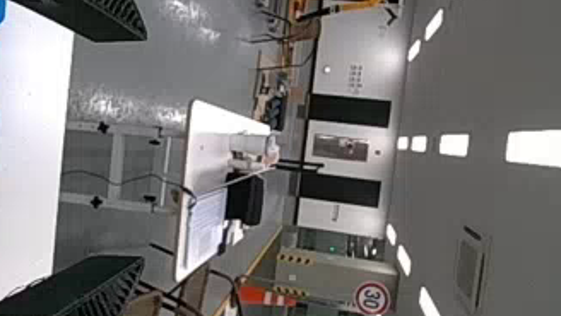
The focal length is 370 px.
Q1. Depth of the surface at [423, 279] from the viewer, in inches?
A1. Approximately 227.2 in.

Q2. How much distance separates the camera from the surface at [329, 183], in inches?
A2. 390.1 in.

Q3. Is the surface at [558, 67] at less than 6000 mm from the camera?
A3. Yes

